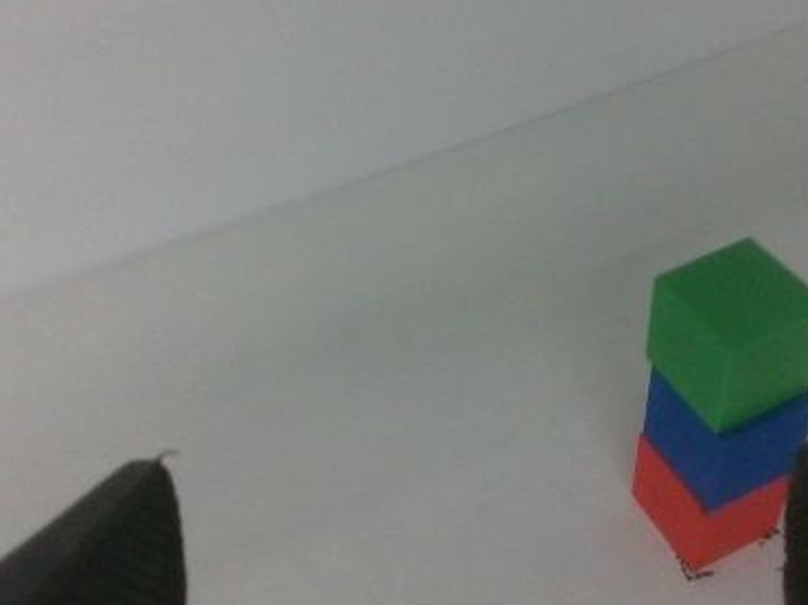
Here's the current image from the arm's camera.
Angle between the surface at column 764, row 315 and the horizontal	5°
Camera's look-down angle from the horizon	45°
